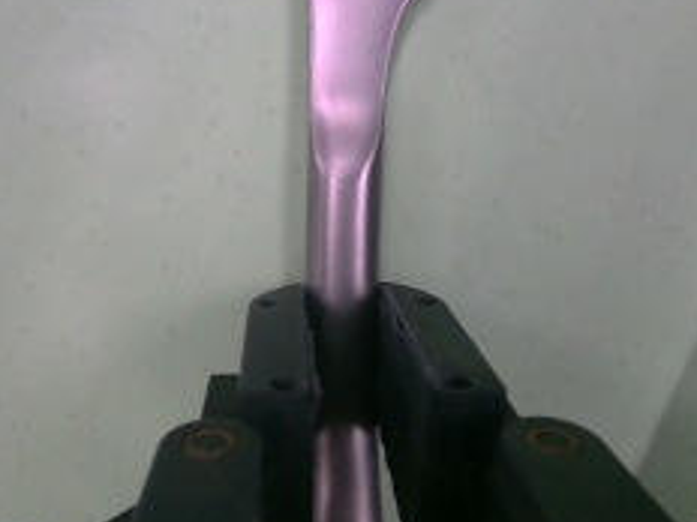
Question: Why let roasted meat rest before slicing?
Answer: Resting helps the meat keep more of its juices when it is cut.

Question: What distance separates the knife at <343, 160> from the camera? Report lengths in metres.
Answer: 0.092 meters

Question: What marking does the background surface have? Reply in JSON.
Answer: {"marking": "small scattered dark specks"}

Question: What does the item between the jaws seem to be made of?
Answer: It seems to be made of shiny metal.

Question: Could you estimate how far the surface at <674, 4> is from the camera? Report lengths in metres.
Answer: 0.113 meters

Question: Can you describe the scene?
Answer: Two dark gripper jaws are closed around the narrow handle of a shiny, pinkish utensil that looks like a table knife. It lies over a pale surface, with its wider end running out of the top of the view.

